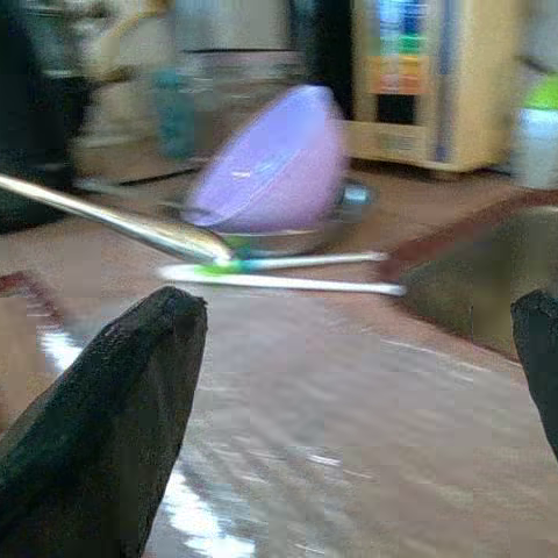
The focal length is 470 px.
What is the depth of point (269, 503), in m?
0.161
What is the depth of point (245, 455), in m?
0.181
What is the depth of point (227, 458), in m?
0.181
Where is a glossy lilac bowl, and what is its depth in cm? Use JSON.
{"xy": [273, 179], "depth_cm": 31.4}
